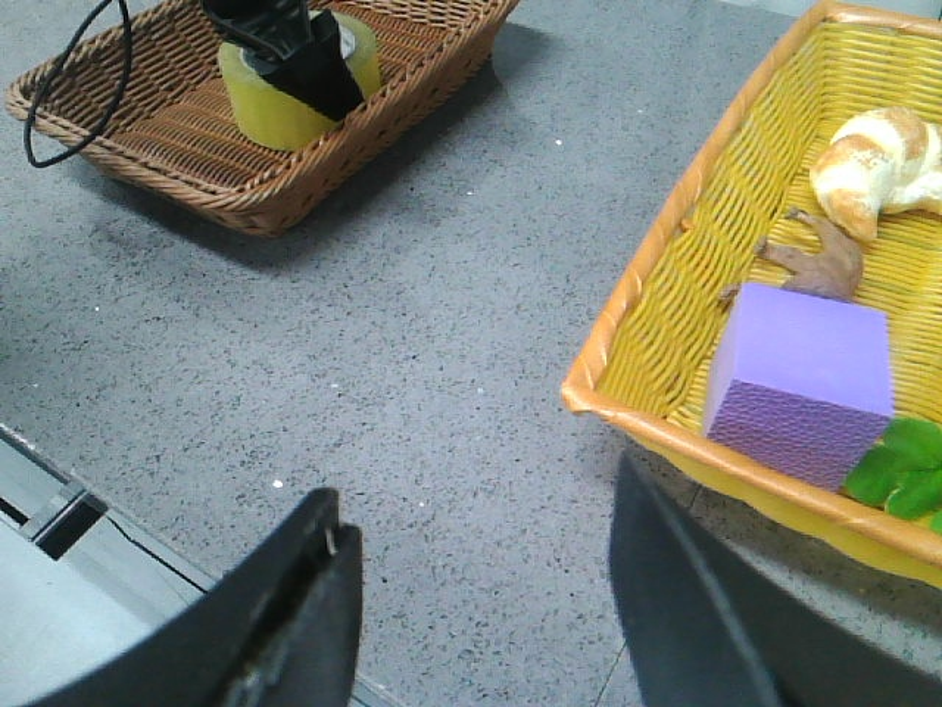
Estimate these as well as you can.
Looking at this image, which object is closer to the gripper's fingertips: the purple block @ column 799, row 396 or the croissant? -> the purple block
To come in line with the gripper, should the green leaf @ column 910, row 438 be moved right or left in this photo? -> left
If the green leaf is your reference, is the croissant up or down in this image? -> up
